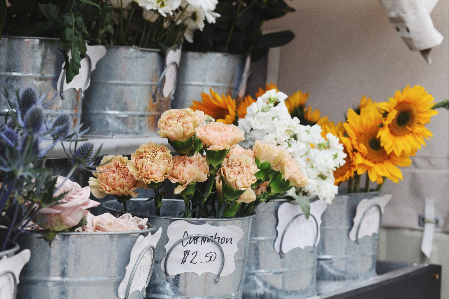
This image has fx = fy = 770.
<question>What's the grasp width for the peach carnation at column 114, row 178?</question>
<answer>About 80 millimetres, judging by the image.</answer>
<question>Longest side of the galvanized metal bucket at column 341, row 246 — how long?</question>
<answer>Approximately 177 millimetres.</answer>
<question>Length of the metal bucket rim at column 173, row 217 (longest side)?</question>
<answer>I make the metal bucket rim at column 173, row 217 about 245 millimetres.</answer>
<question>Please give distance of the metal bucket rim at column 173, row 217 from the small white blossom cluster at column 296, row 142.</question>
<answer>roughly 300 millimetres</answer>
<question>Roughly how far is the peach carnation at column 114, row 178 from the galvanized metal bucket at column 341, row 246 in the actual scene?</question>
<answer>Straight line: 611 millimetres.</answer>
